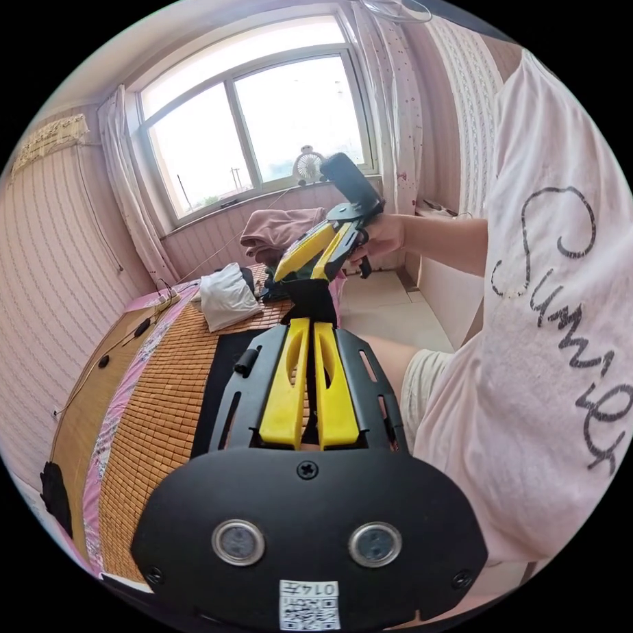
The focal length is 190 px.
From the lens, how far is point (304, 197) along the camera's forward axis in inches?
53.99

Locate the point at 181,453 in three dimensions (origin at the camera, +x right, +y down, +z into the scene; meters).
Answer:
(-0.394, 0.397, 0.393)

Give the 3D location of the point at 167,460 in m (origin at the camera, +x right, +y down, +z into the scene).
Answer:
(-0.447, 0.430, 0.371)

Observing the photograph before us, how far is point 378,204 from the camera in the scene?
9.39 inches

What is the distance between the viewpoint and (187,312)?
3.134ft

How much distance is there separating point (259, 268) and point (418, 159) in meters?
1.320

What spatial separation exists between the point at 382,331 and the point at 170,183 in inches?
97.56

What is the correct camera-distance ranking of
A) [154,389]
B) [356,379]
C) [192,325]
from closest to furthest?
[356,379], [154,389], [192,325]

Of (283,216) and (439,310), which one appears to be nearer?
(283,216)

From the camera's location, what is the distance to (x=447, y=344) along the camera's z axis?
109.3 centimetres

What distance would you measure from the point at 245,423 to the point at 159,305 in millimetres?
1475

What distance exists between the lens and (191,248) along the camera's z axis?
1.662 meters

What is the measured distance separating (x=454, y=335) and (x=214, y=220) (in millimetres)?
2101

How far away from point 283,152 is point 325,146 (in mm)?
354

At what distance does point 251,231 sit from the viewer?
71.5 centimetres

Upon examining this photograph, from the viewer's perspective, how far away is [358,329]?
134.9 cm

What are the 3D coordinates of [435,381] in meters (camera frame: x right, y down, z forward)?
(0.228, 0.123, 0.316)

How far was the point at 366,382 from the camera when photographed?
80mm

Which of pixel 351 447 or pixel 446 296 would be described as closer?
pixel 351 447

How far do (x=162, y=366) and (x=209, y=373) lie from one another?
0.310 m

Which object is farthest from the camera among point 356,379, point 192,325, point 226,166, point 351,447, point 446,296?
point 226,166

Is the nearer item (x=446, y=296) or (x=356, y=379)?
(x=356, y=379)

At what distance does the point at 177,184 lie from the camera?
138.7cm
